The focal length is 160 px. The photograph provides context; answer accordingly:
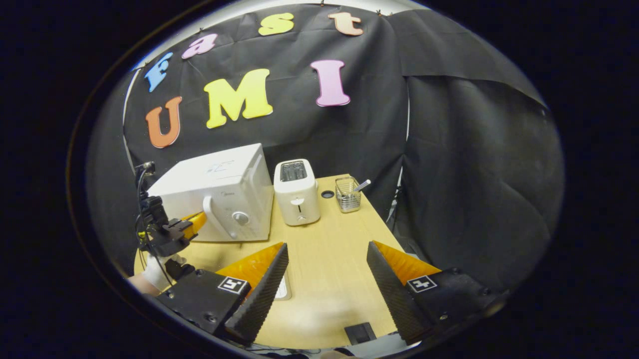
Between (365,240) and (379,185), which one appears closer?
(365,240)

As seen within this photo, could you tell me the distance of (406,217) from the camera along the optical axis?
0.990m

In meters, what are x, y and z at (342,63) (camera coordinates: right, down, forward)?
(0.107, -0.699, 0.587)

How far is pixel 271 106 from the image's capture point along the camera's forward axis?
0.686 metres

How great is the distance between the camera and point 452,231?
559 mm

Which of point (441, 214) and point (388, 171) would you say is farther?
point (388, 171)

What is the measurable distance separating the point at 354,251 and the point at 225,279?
0.396m

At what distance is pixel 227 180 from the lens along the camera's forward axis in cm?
32.6

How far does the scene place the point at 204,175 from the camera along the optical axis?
359 millimetres

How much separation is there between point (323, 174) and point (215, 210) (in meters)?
0.648

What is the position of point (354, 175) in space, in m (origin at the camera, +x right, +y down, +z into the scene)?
(0.198, -0.051, 0.942)

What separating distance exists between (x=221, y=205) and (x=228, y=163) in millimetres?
157

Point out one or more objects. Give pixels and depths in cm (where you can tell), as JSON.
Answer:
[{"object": "table", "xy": [324, 279], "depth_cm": 32.8}, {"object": "microwave", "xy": [219, 191], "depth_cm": 32.1}, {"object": "wire basket", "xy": [348, 194]}, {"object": "handle", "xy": [213, 218], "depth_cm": 32.4}, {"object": "toaster", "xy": [297, 191], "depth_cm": 44.2}]

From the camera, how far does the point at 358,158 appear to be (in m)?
0.884

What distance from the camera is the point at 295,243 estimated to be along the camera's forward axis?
44.6 centimetres

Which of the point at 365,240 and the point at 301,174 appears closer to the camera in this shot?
the point at 365,240

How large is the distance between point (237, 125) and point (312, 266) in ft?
2.572

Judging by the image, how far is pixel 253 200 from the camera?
0.390 m
